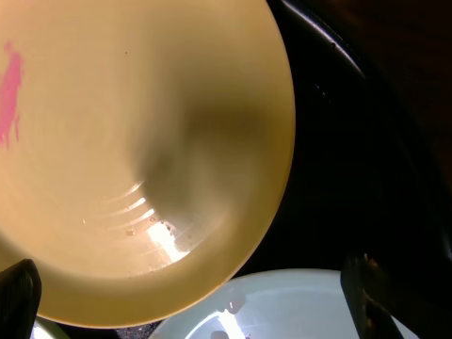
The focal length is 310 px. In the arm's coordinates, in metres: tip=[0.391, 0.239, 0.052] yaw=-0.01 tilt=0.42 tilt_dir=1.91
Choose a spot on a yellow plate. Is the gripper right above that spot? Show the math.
Yellow plate: at (93, 113)
Spot straight below the gripper: (197, 240)
Error right in the picture ~ -0.051 m
Error up in the picture ~ 0.058 m
Picture right, in the arm's axes = (cos(yaw), sin(yaw)) = (cos(-0.01), sin(-0.01)) = (1.000, -0.010)
Picture up, in the arm's axes = (-sin(yaw), cos(yaw)) = (0.010, 1.000)
Move = error right * picture right + error up * picture up = -0.051 * (1.000, -0.010) + 0.058 * (0.010, 1.000) = (-0.050, 0.059) m
Goal = tip + move = (0.391, 0.239) + (-0.050, 0.059) = (0.341, 0.298) m
Length of the move = sqrt((-0.050)**2 + 0.059**2) = 0.077 m
Lined up (within 0.02 m)? 0.077 >= 0.02, so no
